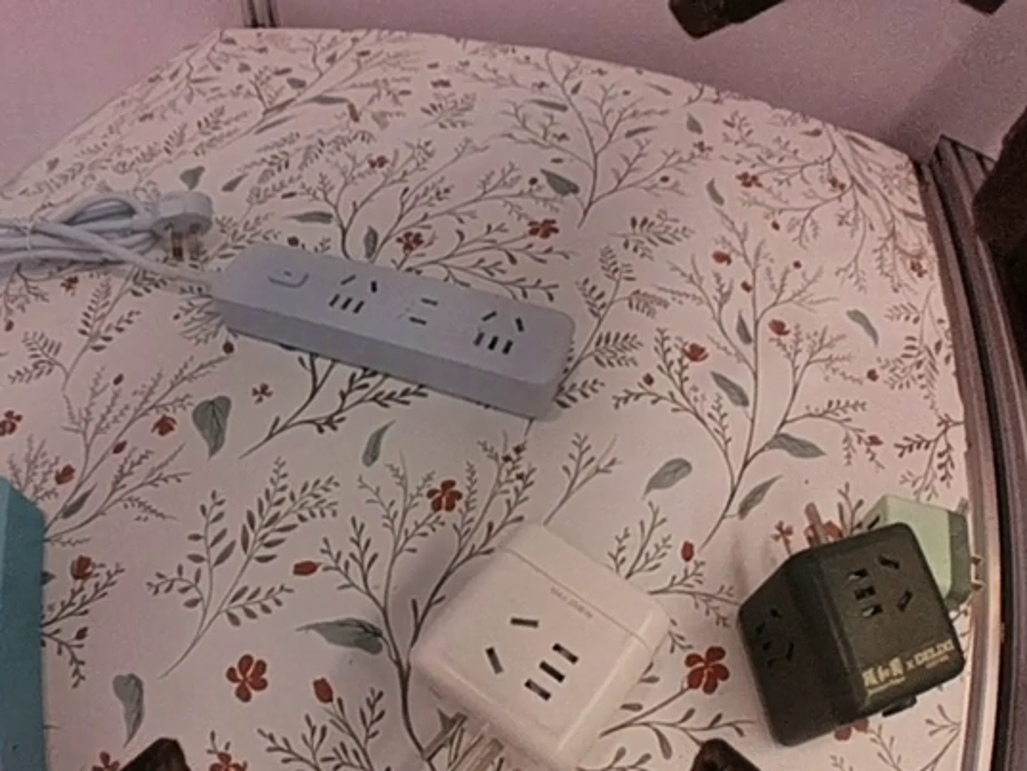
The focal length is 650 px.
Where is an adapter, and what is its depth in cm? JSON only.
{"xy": [488, 349], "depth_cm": 26.9}
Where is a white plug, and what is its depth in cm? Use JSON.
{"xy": [540, 649], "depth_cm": 17.0}
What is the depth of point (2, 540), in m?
0.226
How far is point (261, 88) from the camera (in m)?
0.486
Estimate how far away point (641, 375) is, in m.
0.293
